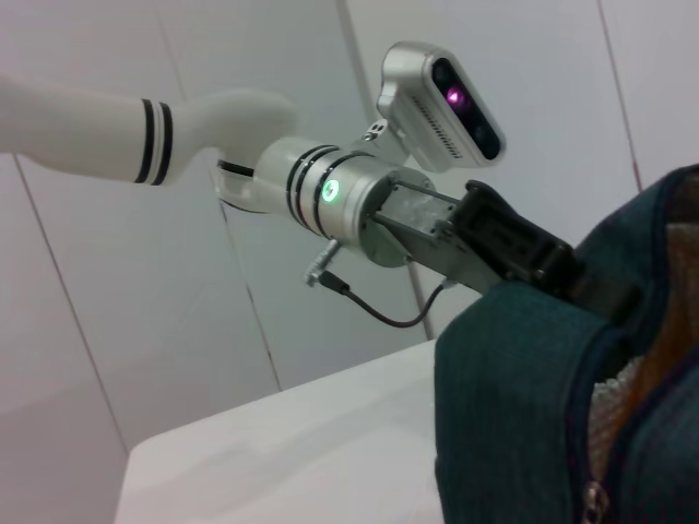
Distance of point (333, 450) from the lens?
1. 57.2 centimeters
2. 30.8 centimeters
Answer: 1.
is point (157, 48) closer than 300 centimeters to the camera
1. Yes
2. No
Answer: 1.
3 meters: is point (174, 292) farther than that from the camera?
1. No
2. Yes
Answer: 1.
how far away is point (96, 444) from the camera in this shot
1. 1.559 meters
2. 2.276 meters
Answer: 1.
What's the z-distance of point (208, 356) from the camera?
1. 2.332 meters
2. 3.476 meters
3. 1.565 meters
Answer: 3.
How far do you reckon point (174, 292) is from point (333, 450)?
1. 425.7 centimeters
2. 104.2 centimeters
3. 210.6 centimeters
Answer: 2.
